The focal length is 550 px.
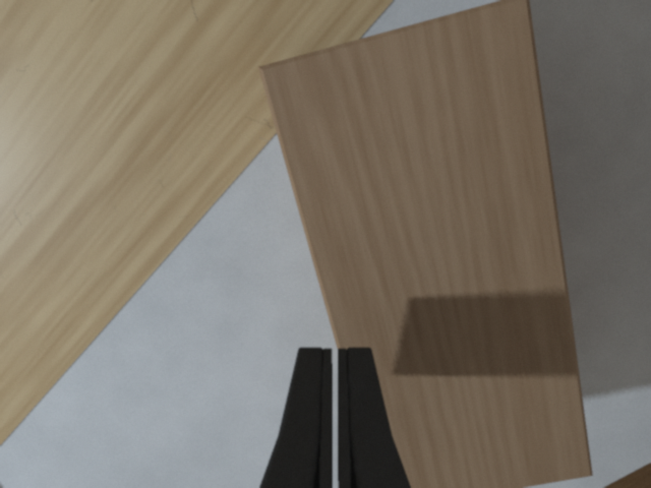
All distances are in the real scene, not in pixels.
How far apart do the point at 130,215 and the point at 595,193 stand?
147mm

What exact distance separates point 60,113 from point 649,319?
7.91 inches

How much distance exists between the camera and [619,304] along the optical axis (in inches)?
7.22

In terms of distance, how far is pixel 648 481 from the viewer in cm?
128.6

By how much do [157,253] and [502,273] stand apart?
0.112 meters

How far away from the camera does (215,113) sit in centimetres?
16.9

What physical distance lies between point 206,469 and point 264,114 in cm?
13.5

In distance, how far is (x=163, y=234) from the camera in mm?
182

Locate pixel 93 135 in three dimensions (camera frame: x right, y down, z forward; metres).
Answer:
(-0.072, -0.034, 0.172)

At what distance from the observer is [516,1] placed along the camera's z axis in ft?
0.360

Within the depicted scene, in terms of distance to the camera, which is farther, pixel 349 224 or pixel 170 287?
pixel 170 287

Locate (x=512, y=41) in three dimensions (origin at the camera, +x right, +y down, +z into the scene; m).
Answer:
(0.038, -0.041, 0.112)

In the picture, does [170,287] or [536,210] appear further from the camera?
[170,287]

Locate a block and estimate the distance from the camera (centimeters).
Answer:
[441,240], 12.6 centimeters

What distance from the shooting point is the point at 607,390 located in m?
0.194

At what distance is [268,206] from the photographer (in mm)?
178

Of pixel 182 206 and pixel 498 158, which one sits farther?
pixel 182 206

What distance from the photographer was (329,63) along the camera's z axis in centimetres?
11.5
